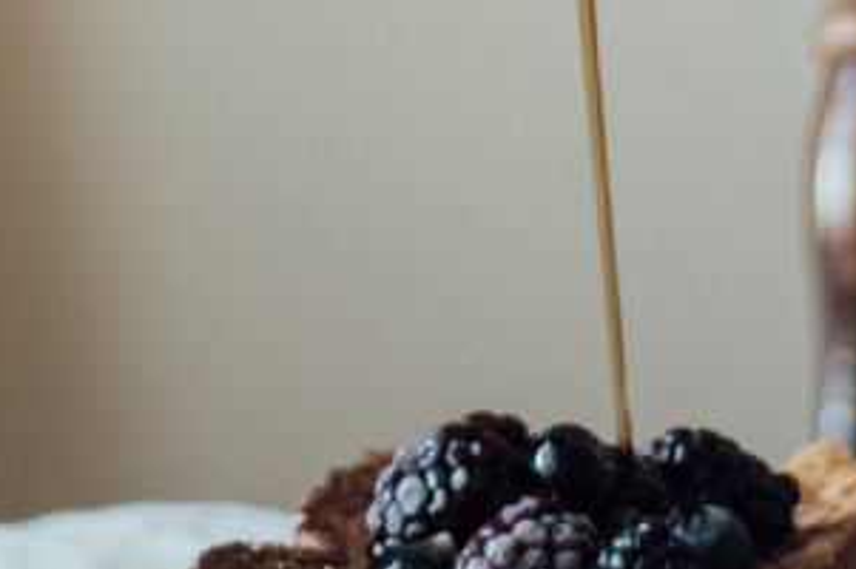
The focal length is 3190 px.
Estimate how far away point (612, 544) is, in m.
0.52
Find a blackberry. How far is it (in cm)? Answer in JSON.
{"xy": [447, 482], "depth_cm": 54.8}
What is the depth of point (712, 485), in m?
0.57
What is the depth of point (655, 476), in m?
0.57
